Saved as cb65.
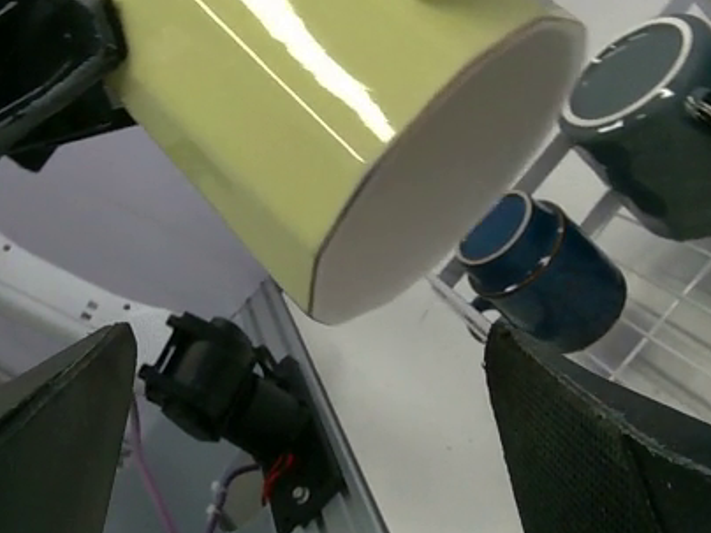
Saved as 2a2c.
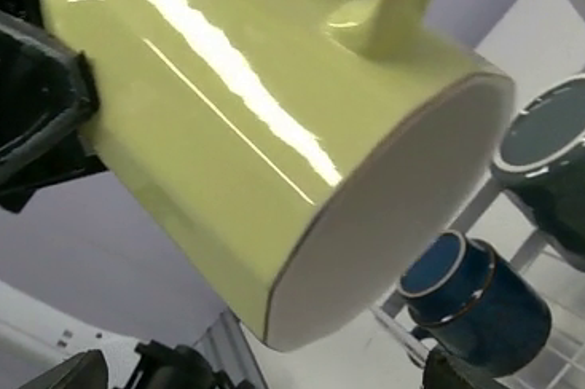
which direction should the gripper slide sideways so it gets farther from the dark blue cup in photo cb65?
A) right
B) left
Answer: B) left
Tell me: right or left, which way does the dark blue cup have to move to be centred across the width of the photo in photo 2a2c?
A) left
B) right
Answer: A) left
